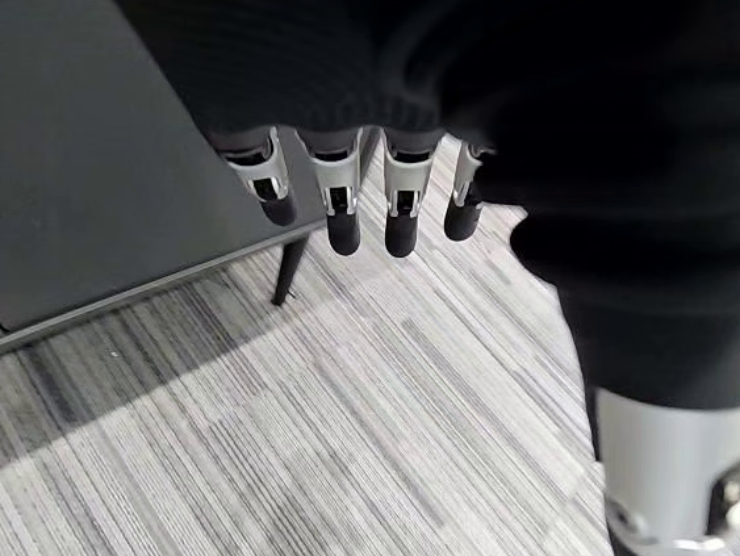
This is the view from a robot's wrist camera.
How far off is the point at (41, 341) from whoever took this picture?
Around 0.585 meters.
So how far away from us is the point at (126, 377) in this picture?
Around 0.586 meters.
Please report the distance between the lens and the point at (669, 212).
Around 0.053 meters.
